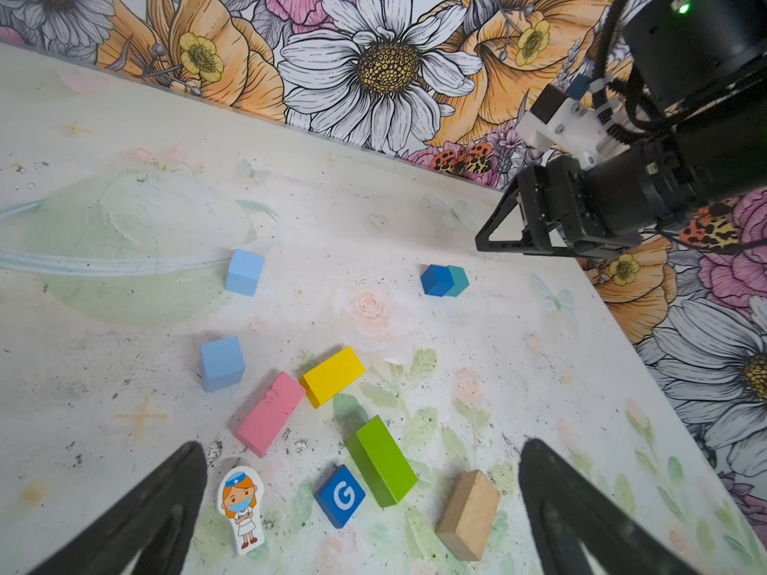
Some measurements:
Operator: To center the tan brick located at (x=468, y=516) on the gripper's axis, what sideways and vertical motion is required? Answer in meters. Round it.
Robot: right 0.09 meters, down 0.21 meters
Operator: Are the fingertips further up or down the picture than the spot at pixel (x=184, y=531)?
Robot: up
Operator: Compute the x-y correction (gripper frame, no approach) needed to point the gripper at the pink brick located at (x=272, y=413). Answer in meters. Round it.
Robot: left 0.08 meters, down 0.13 meters
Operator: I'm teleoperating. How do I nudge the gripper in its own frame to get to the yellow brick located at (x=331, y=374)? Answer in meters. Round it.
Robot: left 0.03 meters, down 0.13 meters, forward 0.18 meters
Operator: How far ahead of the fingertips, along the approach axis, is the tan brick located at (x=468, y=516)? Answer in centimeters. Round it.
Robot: 10 centimeters
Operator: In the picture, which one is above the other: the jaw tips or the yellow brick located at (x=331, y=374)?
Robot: the yellow brick located at (x=331, y=374)
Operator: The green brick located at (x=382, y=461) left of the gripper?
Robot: no
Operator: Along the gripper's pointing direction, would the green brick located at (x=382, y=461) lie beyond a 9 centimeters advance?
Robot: yes
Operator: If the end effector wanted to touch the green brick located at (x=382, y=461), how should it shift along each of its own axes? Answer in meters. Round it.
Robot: right 0.02 meters, down 0.17 meters, forward 0.12 meters
